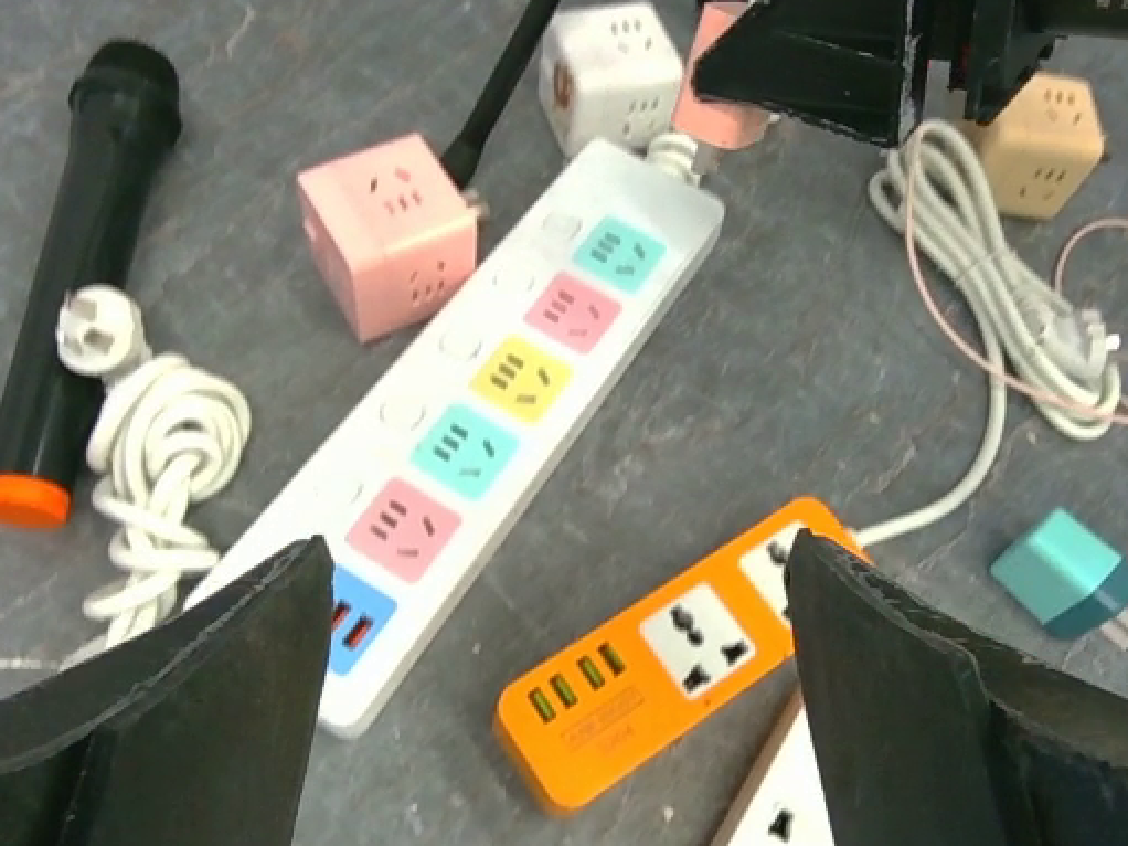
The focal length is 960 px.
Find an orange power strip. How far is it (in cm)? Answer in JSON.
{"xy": [628, 688], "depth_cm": 34.9}
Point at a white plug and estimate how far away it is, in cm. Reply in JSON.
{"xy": [610, 54], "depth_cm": 47.1}
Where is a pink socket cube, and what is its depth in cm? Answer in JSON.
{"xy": [387, 217], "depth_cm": 40.4}
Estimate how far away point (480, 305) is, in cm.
42.3
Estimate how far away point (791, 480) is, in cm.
43.4
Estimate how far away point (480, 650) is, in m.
0.381
